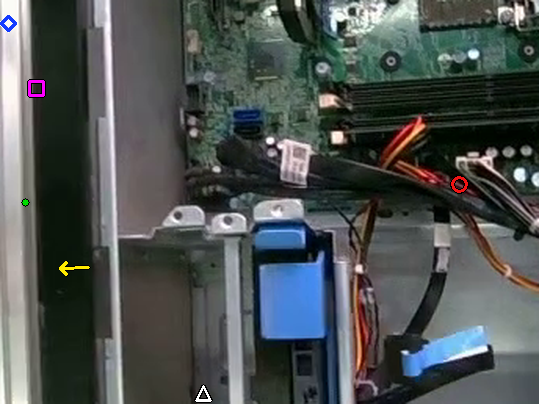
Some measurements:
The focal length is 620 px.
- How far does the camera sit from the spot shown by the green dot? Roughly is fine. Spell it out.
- Sixteen inches.
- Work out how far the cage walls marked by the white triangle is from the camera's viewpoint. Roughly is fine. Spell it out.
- Fourteen inches.
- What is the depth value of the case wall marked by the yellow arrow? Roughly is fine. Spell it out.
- Eight inches.
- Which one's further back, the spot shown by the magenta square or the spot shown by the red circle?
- The spot shown by the red circle.
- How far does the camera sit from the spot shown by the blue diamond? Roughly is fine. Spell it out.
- Seventeen inches.
